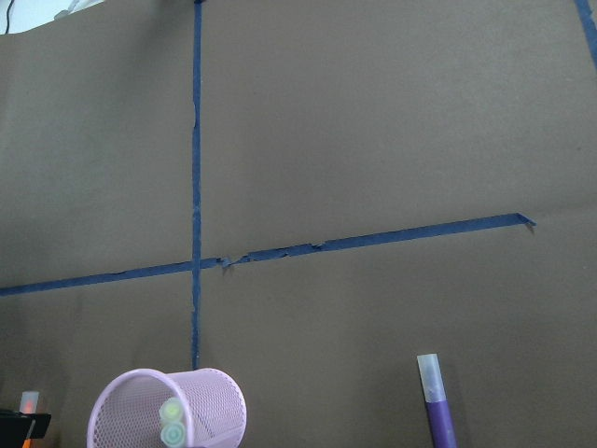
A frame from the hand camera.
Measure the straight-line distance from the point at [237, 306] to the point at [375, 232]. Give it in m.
0.151 metres
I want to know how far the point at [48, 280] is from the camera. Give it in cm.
50.6 centimetres
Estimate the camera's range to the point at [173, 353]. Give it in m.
0.429 metres
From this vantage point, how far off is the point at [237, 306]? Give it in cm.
42.0 centimetres
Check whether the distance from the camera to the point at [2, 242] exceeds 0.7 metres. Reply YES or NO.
NO
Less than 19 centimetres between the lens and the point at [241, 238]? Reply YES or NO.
NO
